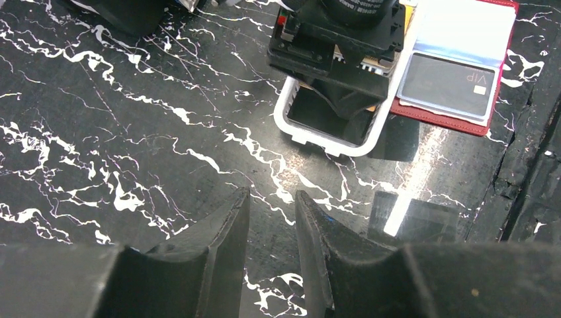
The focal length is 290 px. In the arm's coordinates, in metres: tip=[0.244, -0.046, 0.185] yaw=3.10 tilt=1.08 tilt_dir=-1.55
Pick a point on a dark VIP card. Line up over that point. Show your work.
Dark VIP card: pixel (446, 85)
Going straight down, the gripper lands at: (293, 208)
Offset right in the image ~ 0.169 m
Offset up in the image ~ 0.127 m
Image right, in the arm's axes = (cos(yaw), sin(yaw)) = (cos(3.10), sin(3.10)) = (-0.999, 0.042)
Image up, in the arm's axes = (-sin(yaw), cos(yaw)) = (-0.042, -0.999)
Move = offset right * image right + offset up * image up = 0.169 * (-0.999, 0.042) + 0.127 * (-0.042, -0.999) = (-0.174, -0.120) m
Target = tip + move = (0.244, -0.046) + (-0.174, -0.120) = (0.070, -0.166) m
Length of the move = sqrt((-0.174)**2 + (-0.120)**2) = 0.211 m
Lined up before the move (within 0.02 m)? 0.211 >= 0.02, so no
